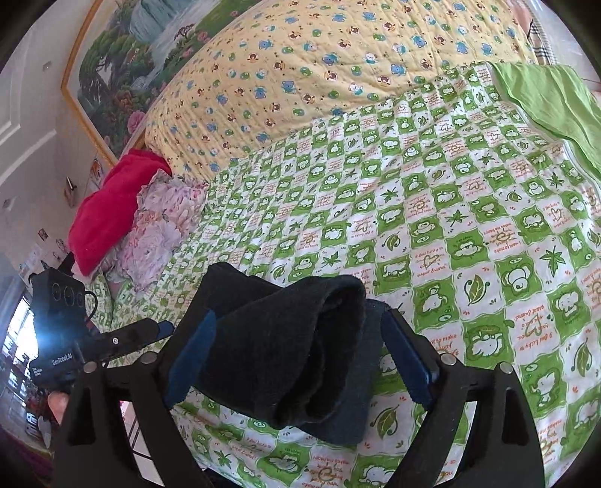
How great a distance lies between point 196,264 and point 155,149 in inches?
21.96

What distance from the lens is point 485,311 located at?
128 millimetres

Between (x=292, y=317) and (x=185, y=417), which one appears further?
(x=185, y=417)

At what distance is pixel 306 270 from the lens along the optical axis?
29.7 centimetres

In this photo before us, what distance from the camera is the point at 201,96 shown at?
0.527 m

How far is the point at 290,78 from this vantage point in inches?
17.90

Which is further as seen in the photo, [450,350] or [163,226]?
[163,226]

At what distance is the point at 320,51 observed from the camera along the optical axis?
39.3 centimetres

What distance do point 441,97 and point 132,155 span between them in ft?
3.381

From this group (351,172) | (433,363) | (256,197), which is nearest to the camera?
(433,363)

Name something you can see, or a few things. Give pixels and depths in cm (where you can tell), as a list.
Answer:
- pink flowered cloth (158, 229): 62.3 cm
- framed landscape painting (124, 75)
- yellow quilt (319, 68): 42.7 cm
- pants (301, 349): 13.0 cm
- red blanket (109, 210): 56.7 cm
- plain green cloth (545, 101)

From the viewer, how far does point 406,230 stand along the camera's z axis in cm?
24.6

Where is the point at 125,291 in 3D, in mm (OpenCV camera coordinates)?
(-580, 151, 604)

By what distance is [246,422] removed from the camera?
0.182 metres

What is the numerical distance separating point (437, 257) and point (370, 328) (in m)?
0.099

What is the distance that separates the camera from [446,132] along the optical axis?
0.313 m

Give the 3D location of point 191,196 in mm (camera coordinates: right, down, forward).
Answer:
(-348, -161, 678)

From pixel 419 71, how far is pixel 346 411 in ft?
2.061
